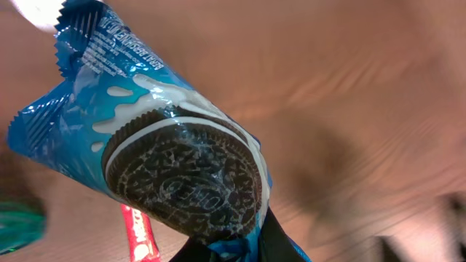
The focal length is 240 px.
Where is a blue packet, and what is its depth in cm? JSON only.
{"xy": [124, 129], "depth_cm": 6.8}
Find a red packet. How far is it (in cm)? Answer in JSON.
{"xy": [140, 225], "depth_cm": 28.1}
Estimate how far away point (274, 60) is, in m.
0.409
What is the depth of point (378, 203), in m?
0.411
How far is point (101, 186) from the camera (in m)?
0.072
